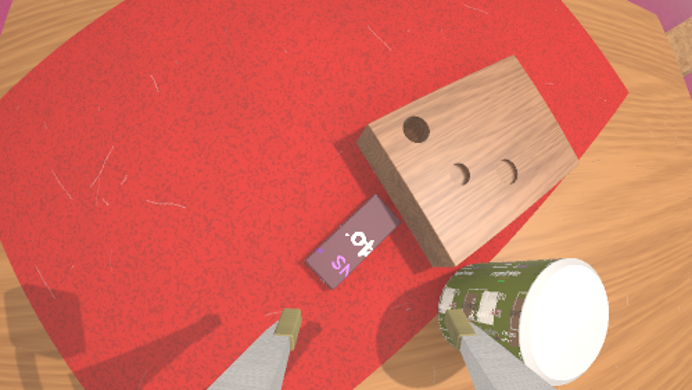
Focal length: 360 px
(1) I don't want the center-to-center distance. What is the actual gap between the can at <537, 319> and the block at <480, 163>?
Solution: ~1.3 centimetres
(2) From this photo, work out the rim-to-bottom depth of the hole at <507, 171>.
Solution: ~0.4 centimetres
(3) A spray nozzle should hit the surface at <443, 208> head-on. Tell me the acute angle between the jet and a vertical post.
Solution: ~0°
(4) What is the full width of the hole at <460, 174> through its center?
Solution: ~1.6 centimetres
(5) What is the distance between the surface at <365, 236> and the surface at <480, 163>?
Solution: ~9.9 centimetres
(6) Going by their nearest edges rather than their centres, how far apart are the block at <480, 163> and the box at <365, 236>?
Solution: ~0.6 centimetres
